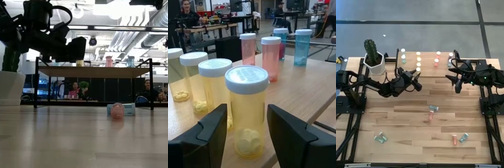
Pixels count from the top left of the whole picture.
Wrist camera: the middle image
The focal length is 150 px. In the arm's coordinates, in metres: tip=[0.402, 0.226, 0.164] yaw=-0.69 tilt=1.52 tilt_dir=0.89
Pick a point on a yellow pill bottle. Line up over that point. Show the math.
Yellow pill bottle: at (246, 112)
Going straight down, the gripper lands at: (250, 111)
Offset right in the picture ≈ -0.003 m
Offset up in the picture ≈ -0.017 m
Picture right, in the arm's axes = (cos(yaw), sin(yaw)) = (cos(-0.69), sin(-0.69)) = (0.771, -0.637)
Picture up, in the arm's axes = (-sin(yaw), cos(yaw)) = (0.637, 0.771)
Move = offset right × picture right + offset up × picture up = -0.003 × (0.771, -0.637) + (-0.017) × (0.637, 0.771) = (-0.013, -0.011) m
New position = tip + move = (0.402, 0.226) + (-0.013, -0.011) = (0.389, 0.215) m
Distance to move = √((-0.013)² + (-0.011)²) = 0.017 m
Already lined up (within 0.02 m)? 0.017 < 0.02, so yes
